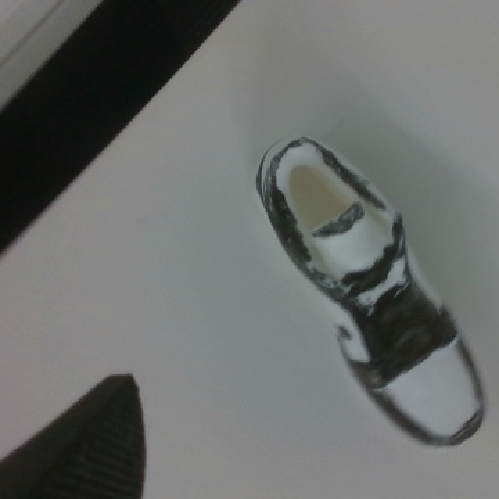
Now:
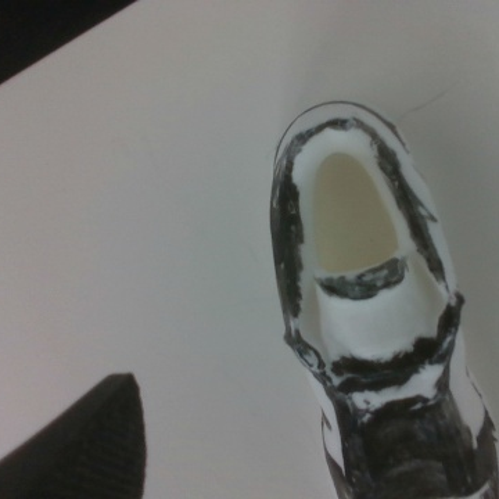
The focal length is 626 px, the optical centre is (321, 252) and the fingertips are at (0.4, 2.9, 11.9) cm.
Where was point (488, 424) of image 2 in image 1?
[444, 306]
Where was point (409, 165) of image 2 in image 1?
[342, 158]
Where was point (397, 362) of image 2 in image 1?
[377, 266]
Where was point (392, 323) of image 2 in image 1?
[366, 243]
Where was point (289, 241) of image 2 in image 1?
[288, 225]
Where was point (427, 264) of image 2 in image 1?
[373, 204]
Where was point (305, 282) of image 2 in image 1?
[306, 241]
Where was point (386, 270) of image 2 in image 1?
[353, 210]
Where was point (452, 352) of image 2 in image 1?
[405, 251]
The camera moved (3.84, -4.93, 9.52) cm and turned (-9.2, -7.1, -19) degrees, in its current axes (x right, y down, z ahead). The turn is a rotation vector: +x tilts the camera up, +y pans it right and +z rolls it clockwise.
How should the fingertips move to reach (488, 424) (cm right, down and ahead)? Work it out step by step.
In image 1: (444, 306)
Lens distortion: small
Without the rotation = (444, 306) rotated by (9.2, 7.1, 19) degrees = (516, 258)
Disparity in y = 258 − 424 = -166 px
Pixels from centre = 258 − 252 = 6 px
Depth = (focal length × move down − pixels from centre × move ahead) / disparity = (626 × (-4.93) − 6 × 9.52) / (-166) = (-3086.18 − 57.12) / (-166) = -3143.3 / (-166) = 18.9 cm
Right of the camera = (x − centre x) × depth / focal length = (488 − 321) × 18.9 / 626 = 5.0 cm
Down from the camera = (y − centre y) × depth / focal length = (424 − 252) × 18.9 / 626 = 5.2 cm
Offset = (right, down, depth) − fingertips = (5.0, 5.2, 18.9) − (0.4, 2.9, 11.9) = (4.6, 2.3, 7.0) cm
Between the fingers? no
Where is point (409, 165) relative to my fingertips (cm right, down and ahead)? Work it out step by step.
In image 1: (342, 158)
Lens distortion: small
Without the rotation = (342, 158) rotated by (9.2, 7.1, 19) degrees = (470, 77)
Disparity in y = 77 − 165 = -88 px
Pixels from centre = 77 − 252 = -175 px
Depth = (focal length × move down − pixels from centre × move ahead) / disparity = (626 × (-4.93) − (-175) × 9.52) / (-88) = (-3086.18 − (-1666)) / (-88) = -1420.18 / (-88) = 16.1 cm
Right of the camera = (x − centre x) × depth / focal length = (409 − 321) × 16.1 / 626 = 2.3 cm
Down from the camera = (y − centre y) × depth / focal length = (165 − 252) × 16.1 / 626 = -2.2 cm
Offset = (right, down, depth) − fingertips = (2.3, -2.2, 16.1) − (0.4, 2.9, 11.9) = (1.9, -5.1, 4.2) cm
Between the fingers? no
